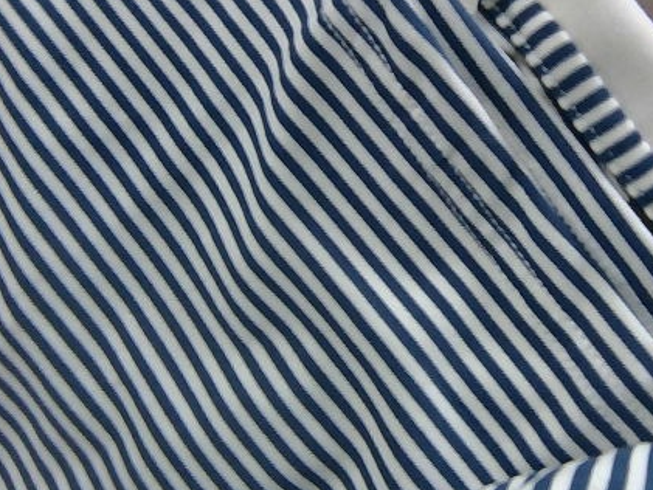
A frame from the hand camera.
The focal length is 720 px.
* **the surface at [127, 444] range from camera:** 8 in.
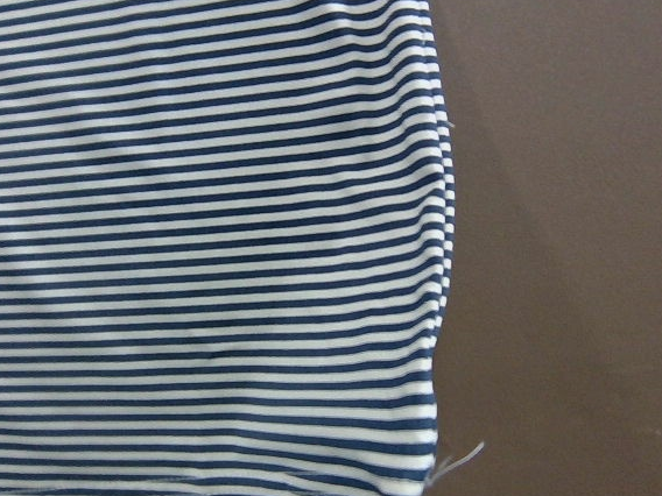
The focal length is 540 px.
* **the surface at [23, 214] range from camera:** 9 in.
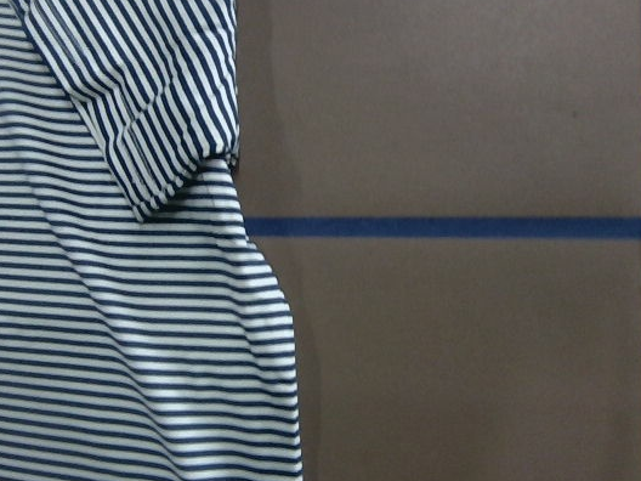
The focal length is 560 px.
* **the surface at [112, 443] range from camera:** 11 in.
